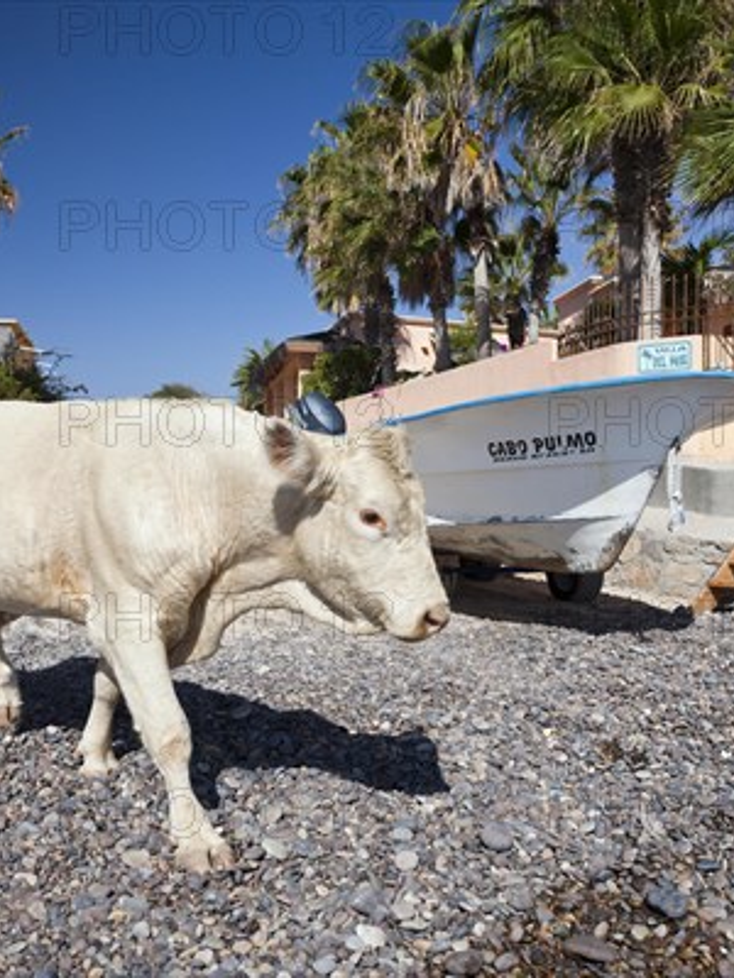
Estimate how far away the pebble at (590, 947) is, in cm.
254.4
